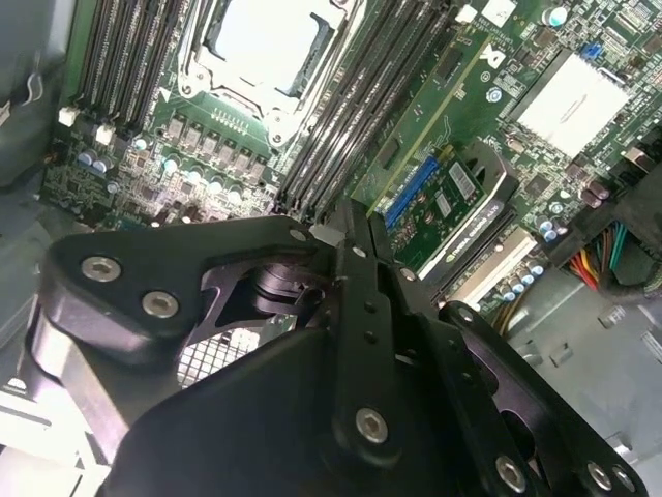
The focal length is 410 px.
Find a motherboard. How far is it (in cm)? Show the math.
Pixel: (481, 121)
Opposite edges: (49, 156), (641, 156)
Size in pixels = 641 − 49 = 592 px
Actual size ≈ 35.5 cm
Distance from the camera = focal length × actual size ÷ size in pixels = 410 × 35.5 ÷ 592 = 24.6 cm
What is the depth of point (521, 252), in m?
0.265
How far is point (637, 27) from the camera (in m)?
0.206
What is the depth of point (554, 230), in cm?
26.3
